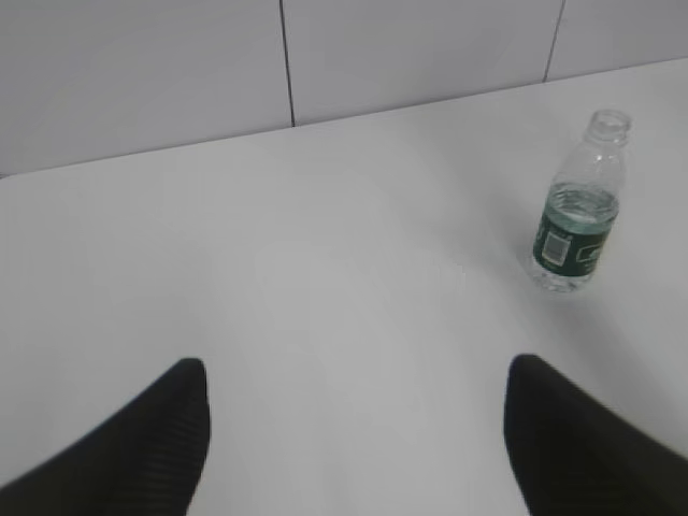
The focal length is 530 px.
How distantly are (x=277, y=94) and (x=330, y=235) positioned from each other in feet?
0.794

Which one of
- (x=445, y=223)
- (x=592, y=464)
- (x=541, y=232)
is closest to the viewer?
(x=592, y=464)

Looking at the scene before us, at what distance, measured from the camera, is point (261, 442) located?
16.16 inches

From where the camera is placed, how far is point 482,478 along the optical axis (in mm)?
384

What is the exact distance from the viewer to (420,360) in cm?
45.9

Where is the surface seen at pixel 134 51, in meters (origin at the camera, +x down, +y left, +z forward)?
(-0.222, 0.245, 0.625)

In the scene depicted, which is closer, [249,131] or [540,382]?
[540,382]

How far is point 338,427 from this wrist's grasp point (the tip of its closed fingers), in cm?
31.8

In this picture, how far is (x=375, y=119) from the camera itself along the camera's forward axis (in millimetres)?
756

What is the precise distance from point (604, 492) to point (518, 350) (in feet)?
1.329

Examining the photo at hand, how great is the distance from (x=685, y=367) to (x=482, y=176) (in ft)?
0.977

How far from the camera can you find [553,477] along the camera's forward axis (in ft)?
0.314

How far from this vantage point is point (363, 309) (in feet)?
1.652

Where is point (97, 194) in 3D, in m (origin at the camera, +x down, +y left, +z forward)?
(-0.057, 0.304, 0.656)

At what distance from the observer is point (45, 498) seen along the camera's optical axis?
70mm

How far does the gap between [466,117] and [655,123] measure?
24.7cm

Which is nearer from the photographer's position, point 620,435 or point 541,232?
point 620,435

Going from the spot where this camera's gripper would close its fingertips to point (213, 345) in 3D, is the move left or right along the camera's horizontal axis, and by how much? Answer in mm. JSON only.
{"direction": "left", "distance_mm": 121}

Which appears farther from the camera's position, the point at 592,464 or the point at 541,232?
the point at 541,232

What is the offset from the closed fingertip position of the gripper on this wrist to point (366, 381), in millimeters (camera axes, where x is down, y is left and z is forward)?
(87, -16, 326)

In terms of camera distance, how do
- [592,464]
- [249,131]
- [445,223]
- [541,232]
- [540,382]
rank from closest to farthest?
[592,464], [540,382], [541,232], [445,223], [249,131]

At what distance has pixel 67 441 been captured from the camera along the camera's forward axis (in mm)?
420

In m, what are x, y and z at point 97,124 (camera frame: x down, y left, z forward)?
(-0.147, 0.312, 0.674)

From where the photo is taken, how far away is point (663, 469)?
75mm

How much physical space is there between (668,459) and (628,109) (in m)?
0.783

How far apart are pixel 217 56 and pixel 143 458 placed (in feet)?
2.090

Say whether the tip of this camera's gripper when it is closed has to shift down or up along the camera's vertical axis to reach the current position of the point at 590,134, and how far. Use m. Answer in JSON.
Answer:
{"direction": "up", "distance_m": 0.118}
